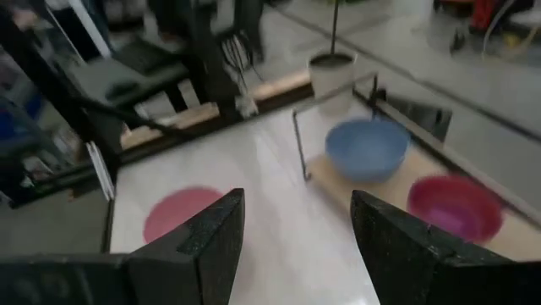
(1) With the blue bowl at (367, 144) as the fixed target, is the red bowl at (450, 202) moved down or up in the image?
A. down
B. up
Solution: B. up
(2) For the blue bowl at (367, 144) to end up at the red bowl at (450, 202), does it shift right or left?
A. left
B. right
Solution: B. right
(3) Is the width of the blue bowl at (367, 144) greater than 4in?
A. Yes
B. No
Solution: A. Yes
